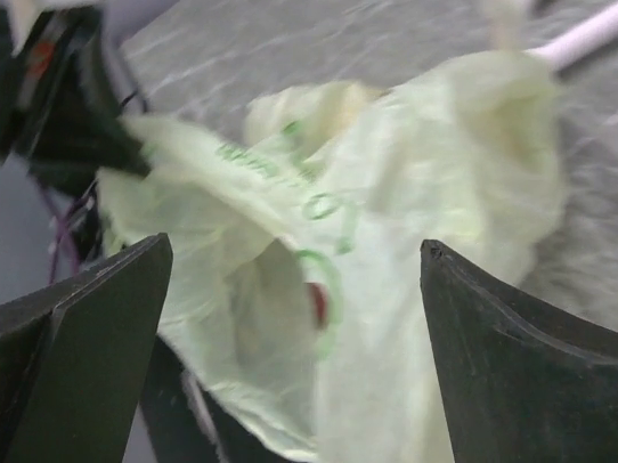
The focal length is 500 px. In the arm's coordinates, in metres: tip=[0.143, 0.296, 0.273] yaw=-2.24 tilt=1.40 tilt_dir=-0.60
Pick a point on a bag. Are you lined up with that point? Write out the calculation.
Bag: pixel (389, 178)
Spot straight below the gripper: (347, 302)
Error right in the image ≈ 0.016 m
Error up in the image ≈ 0.068 m
Image right, in the arm's axes = (cos(yaw), sin(yaw)) = (cos(-2.24), sin(-2.24)) = (-0.620, -0.784)
Image up, in the arm's axes = (-sin(yaw), cos(yaw)) = (0.784, -0.620)
Move = error right * image right + error up * image up = 0.016 * (-0.620, -0.784) + 0.068 * (0.784, -0.620) = (0.043, -0.055) m
Target = tip + move = (0.143, 0.296) + (0.043, -0.055) = (0.186, 0.241) m
Distance to move = sqrt(0.043^2 + (-0.055)^2) = 0.070 m
Lined up (within 0.02 m)? 0.070 >= 0.02, so no
